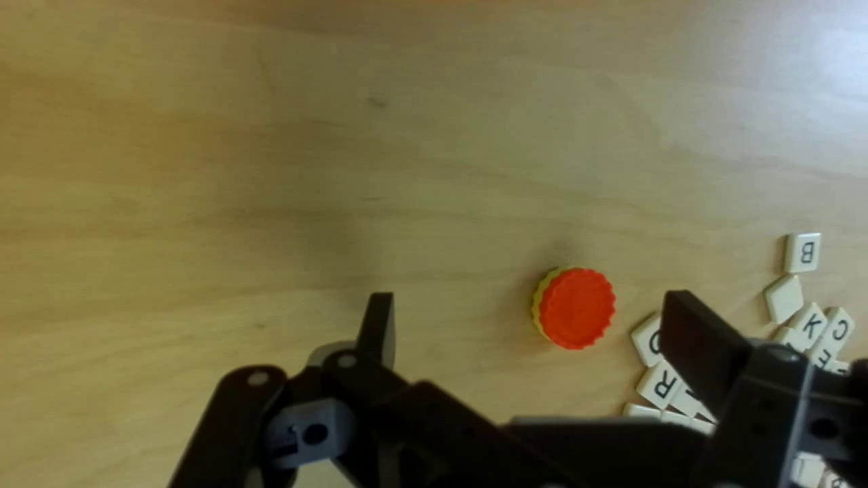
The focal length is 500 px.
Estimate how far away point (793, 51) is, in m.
0.22
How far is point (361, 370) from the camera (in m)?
0.11
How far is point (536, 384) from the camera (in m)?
0.20
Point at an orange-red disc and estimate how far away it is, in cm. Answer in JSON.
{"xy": [580, 309], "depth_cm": 19.0}
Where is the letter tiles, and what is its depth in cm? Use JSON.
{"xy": [659, 385], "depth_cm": 22.2}
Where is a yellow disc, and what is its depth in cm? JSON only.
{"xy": [536, 309], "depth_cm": 19.1}
